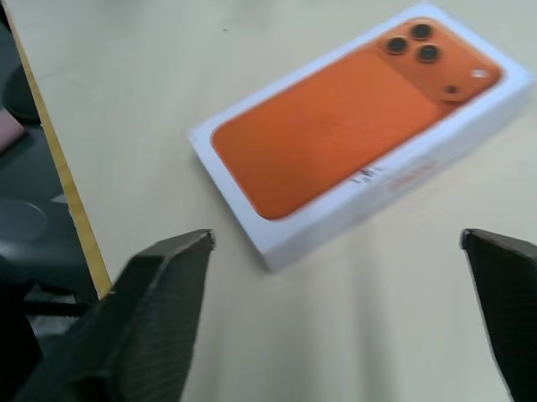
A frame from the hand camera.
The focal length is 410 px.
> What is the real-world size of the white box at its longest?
163 millimeters
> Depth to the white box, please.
180 millimeters
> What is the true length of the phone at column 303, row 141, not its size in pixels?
145 millimeters
